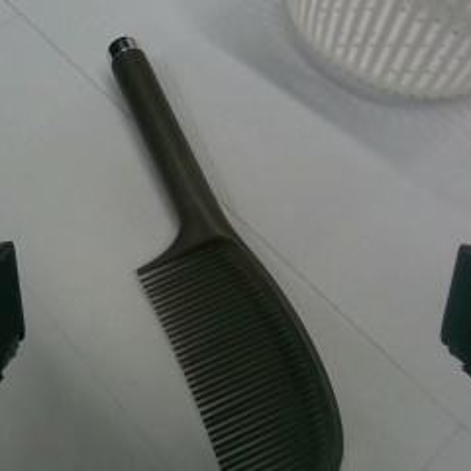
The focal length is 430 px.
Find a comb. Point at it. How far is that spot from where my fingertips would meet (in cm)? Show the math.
Where the fingertips would meet: at (225, 259), depth ≈ 11.2 cm
Comb: at (248, 332), depth ≈ 17.3 cm
Ahead = object depth − fingertip depth = 17.3 − 11.2 = 6.1 cm
Right of the fingertips ≈ 1.4 cm
Down from the fingertips ≈ 3.3 cm
Total distance = √(ahead² + right² + down²) = √(6.1² + 1.4² + 3.3²) = 7.1 cm
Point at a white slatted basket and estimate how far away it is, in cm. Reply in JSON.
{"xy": [424, 38], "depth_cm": 17.1}
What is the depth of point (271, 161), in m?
0.204
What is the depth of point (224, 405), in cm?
16.8
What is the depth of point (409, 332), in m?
0.172
